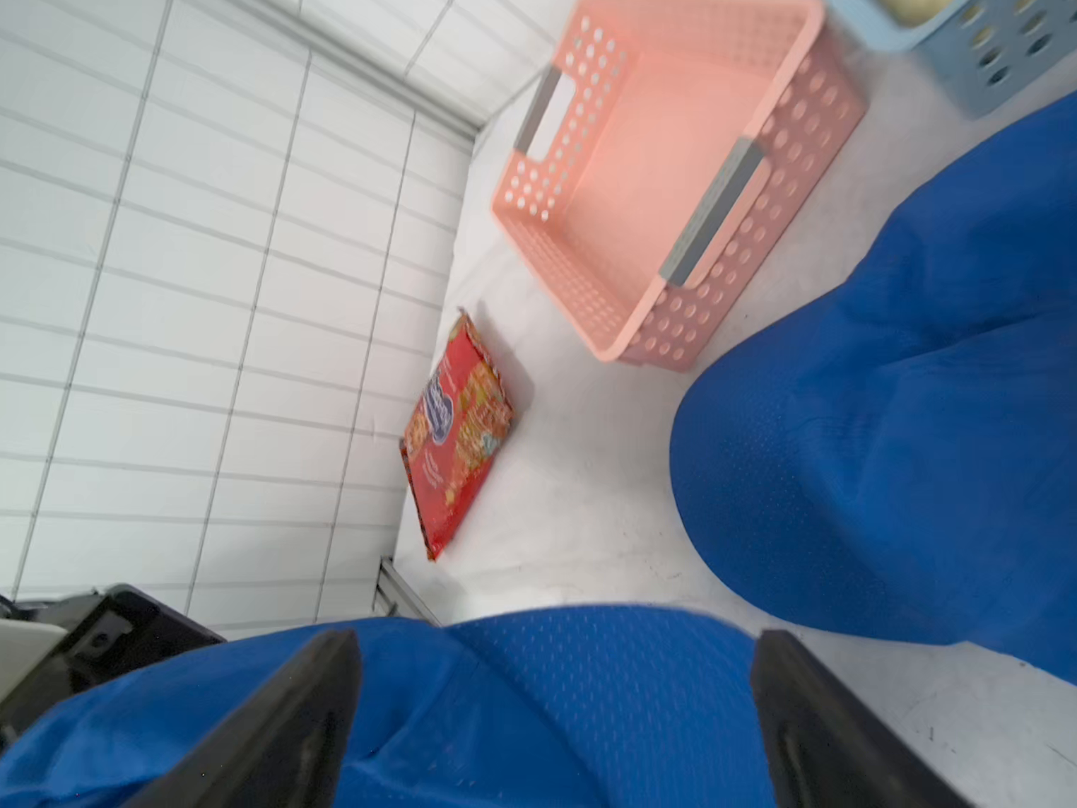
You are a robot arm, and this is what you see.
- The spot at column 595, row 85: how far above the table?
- approximately 0.039 meters
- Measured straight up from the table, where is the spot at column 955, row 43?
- approximately 0.063 meters
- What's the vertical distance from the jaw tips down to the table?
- approximately 0.221 meters
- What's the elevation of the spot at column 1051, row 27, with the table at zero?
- approximately 0.029 meters
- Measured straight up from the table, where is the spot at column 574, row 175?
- approximately 0.017 meters
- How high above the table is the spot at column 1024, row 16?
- approximately 0.046 meters
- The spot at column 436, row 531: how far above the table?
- approximately 0.025 meters
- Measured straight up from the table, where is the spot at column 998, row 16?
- approximately 0.058 meters
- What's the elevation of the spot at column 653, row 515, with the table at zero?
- approximately 0.000 meters
